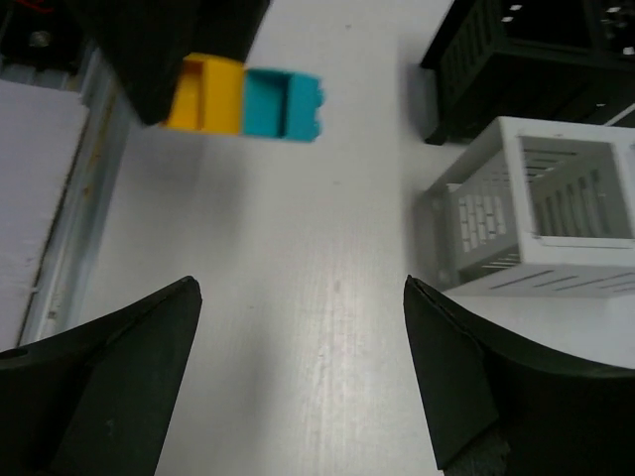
Which one's nearer, the spot at pixel (336, 100) or the black container at (536, 45)?
The black container at (536, 45).

Which one's nearer, the spot at pixel (413, 129) or the spot at pixel (511, 92)?
The spot at pixel (511, 92).

How far off is the spot at pixel (459, 283) from whoever took this picture?
34.3 centimeters.

Need depth of the spot at pixel (56, 112) from the camera.
35.9 centimeters.

From this vantage point, how far off is the spot at pixel (338, 400)?
32.3 centimeters.

